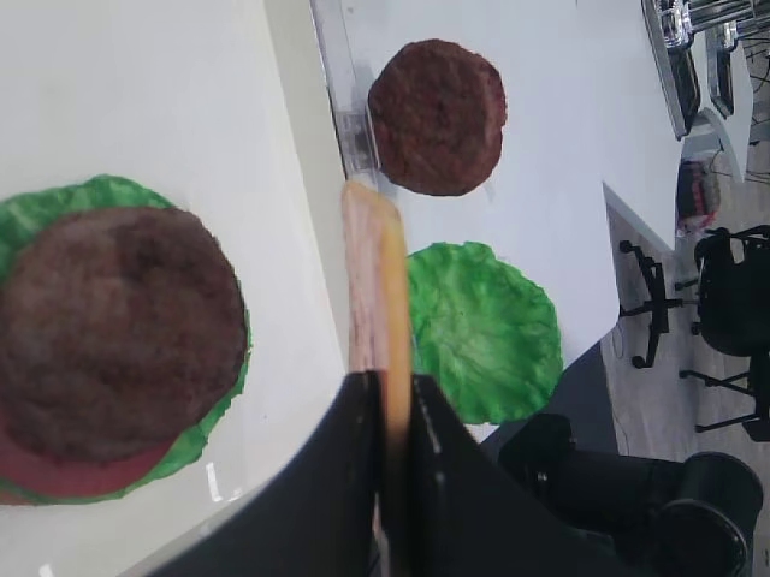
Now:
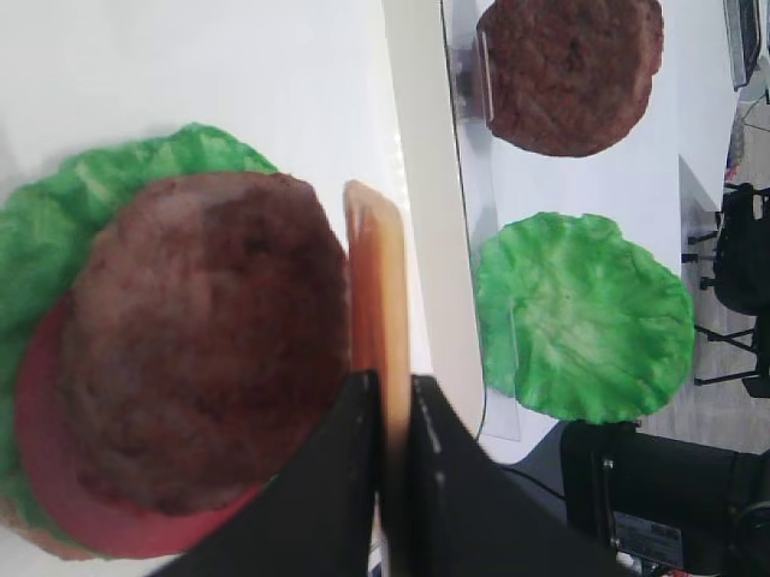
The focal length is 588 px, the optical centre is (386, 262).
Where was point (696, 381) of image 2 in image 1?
[697, 428]
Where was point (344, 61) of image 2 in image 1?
[248, 126]
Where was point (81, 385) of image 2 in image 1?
[4, 353]
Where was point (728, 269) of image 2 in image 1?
[710, 311]
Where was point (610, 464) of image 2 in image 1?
[544, 477]
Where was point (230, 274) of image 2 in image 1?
[126, 280]
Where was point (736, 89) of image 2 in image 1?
[679, 138]
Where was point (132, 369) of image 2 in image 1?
[44, 344]
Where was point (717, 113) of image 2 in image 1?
[659, 161]
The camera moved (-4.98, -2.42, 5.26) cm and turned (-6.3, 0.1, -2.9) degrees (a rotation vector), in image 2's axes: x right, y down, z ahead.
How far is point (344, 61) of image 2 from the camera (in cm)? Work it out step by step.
Same point in image 1: (248, 126)
Lens distortion: small
Without the rotation = (248, 126) rotated by (6.3, -0.1, 2.9) degrees = (251, 49)
Shift in x = 251 - 344 = -93 px
Pixels from centre = 251 - 386 = -135 px
Depth = (focal length * move right - pixels from centre * move ahead) / shift = (588 * (-4.98) - (-135) * 5.26) / (-93) = (-2928.24 - (-710.1)) / (-93) = -2218.14 / (-93) = 23.9 cm
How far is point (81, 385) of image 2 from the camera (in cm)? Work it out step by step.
Same point in image 1: (4, 353)
Lens distortion: small
Without the rotation = (4, 353) rotated by (6.3, -0.1, 2.9) degrees = (4, 269)
Shift in y = 269 - 385 = -116 px
Pixels from centre = 269 - 262 = 7 px
Depth = (focal length * move down - pixels from centre * move ahead) / shift = (588 * (-2.42) - 7 * 5.26) / (-116) = (-1422.96 - 36.82) / (-116) = -1459.78 / (-116) = 12.6 cm
